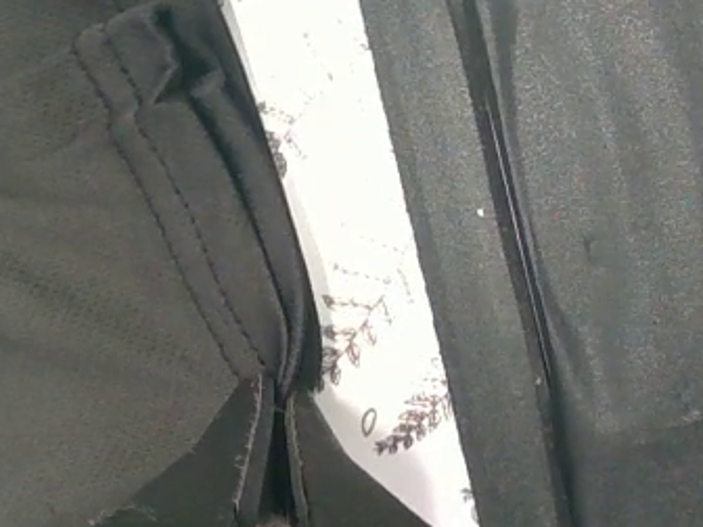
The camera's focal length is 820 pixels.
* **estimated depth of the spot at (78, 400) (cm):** 15.4
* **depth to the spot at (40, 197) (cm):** 15.2
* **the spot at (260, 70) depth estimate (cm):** 15.2
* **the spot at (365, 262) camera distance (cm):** 15.2
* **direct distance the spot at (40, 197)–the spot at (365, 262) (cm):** 6.2
